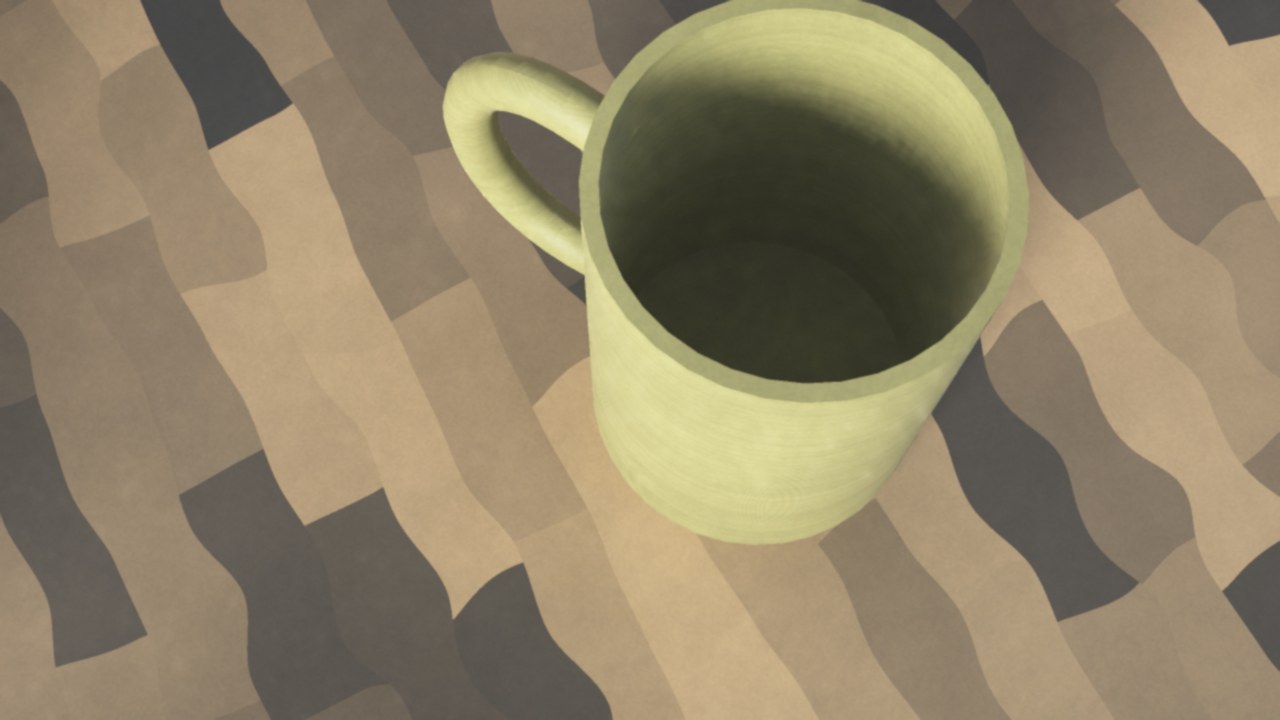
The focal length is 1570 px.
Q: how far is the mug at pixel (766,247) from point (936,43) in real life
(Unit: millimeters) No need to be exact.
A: 97
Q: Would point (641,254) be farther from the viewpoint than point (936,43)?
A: Yes.
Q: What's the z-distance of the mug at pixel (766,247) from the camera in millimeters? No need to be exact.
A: 342
